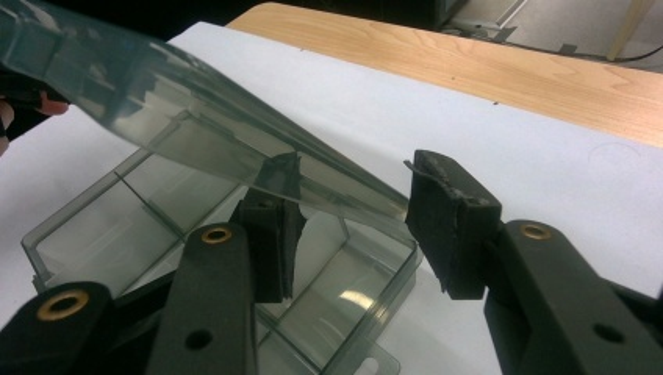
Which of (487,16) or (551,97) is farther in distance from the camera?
(487,16)

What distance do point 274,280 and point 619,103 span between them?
11.37 inches

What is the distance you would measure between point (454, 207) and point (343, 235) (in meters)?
0.119

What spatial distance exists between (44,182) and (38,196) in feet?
0.054

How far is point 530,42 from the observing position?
53.89 inches

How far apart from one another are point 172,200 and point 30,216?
16.9 centimetres

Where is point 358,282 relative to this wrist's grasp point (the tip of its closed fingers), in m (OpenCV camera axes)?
(0.006, 0.045, 0.071)

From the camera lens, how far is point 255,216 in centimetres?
7.7

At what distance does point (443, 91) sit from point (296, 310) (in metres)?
0.193

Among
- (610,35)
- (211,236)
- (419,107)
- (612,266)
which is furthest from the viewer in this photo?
(610,35)

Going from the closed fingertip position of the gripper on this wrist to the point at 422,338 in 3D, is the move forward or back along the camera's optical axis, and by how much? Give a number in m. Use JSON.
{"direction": "forward", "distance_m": 0.049}

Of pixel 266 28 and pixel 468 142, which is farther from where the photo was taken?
pixel 266 28

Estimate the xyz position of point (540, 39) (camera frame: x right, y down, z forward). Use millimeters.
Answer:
(849, -599, 1369)

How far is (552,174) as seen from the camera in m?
0.198

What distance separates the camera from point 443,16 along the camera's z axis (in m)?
1.453

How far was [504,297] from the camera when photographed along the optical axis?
0.232 ft

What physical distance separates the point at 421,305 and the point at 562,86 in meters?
0.219

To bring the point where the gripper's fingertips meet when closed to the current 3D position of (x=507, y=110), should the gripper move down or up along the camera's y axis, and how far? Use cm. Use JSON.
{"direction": "up", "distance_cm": 6.0}

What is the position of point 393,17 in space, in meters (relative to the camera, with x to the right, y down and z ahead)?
(0.256, -0.697, 1.392)

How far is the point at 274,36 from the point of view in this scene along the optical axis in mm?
427

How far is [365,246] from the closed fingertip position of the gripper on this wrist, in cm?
8.7

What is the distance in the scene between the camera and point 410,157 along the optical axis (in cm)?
23.1

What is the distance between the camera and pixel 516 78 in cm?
28.4

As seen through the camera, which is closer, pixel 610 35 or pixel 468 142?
pixel 468 142

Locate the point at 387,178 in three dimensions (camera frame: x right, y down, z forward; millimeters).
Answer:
(37, -5, 224)

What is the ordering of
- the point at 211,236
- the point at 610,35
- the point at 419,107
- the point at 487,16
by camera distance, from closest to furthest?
the point at 211,236, the point at 419,107, the point at 610,35, the point at 487,16

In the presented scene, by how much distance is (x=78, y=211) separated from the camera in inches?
8.57
